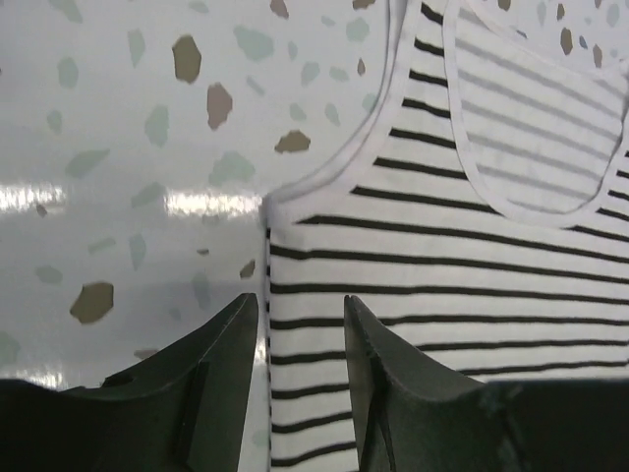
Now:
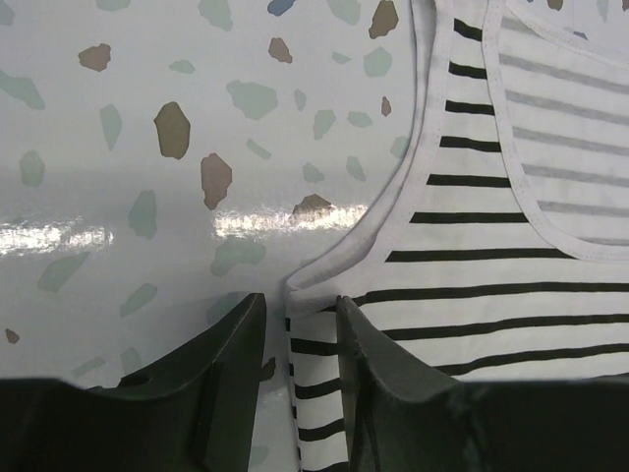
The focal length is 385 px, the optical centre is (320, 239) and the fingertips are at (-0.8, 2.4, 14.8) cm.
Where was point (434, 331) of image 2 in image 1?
[386, 258]
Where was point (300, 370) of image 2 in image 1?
[276, 271]
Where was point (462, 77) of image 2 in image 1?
[424, 52]
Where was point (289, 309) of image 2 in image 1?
[270, 220]
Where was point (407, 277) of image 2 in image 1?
[366, 209]
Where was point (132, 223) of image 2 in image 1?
[147, 131]
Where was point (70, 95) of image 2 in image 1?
[104, 16]
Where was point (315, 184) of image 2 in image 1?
[299, 122]
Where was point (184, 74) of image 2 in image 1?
[199, 13]
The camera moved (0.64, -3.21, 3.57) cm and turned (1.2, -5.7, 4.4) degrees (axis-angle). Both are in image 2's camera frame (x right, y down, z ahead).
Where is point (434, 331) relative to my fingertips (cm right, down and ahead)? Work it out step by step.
Same point in image 1: (386, 258)
Lens distortion: small
Corrected for the turn = (386, 258) rotated by (-1.2, 5.7, -4.4) degrees = (428, 260)
Parallax in y = 260 - 331 = -71 px
Pixels from centre = 260 - 239 = 21 px
Depth = (focal length * move down - pixels from centre * move ahead) / parallax = (385 * (-3.21) - 21 * 3.57) / (-71) = (-1235.85 - 74.97) / (-71) = -1310.82 / (-71) = 18.5 cm
Right of the camera = (x - centre x) * depth / focal length = (434 - 320) * 18.5 / 385 = 5.5 cm
Down from the camera = (y - centre y) * depth / focal length = (331 - 239) * 18.5 / 385 = 4.4 cm
From the fingertips = (right, down, depth) - fingertips = (5.5, 4.4, 18.5) - (-0.8, 2.4, 14.8) = (6.3, 2.0, 3.7) cm
Between the fingers? no
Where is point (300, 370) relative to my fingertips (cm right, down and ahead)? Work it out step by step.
Same point in image 1: (276, 271)
Lens distortion: small
Corrected for the turn = (276, 271) rotated by (-1.2, 5.7, -4.4) degrees = (317, 281)
Parallax in y = 281 - 370 = -89 px
Pixels from centre = 281 - 239 = 42 px
Depth = (focal length * move down - pixels from centre * move ahead) / parallax = (385 * (-3.21) - 42 * 3.57) / (-89) = (-1235.85 - 149.94) / (-89) = -1385.79 / (-89) = 15.6 cm
Right of the camera = (x - centre x) * depth / focal length = (300 - 320) * 15.6 / 385 = -0.8 cm
Down from the camera = (y - centre y) * depth / focal length = (370 - 239) * 15.6 / 385 = 5.3 cm
From the fingertips = (right, down, depth) - fingertips = (-0.8, 5.3, 15.6) - (-0.8, 2.4, 14.8) = (0.0, 2.9, 0.8) cm
Between the fingers? no
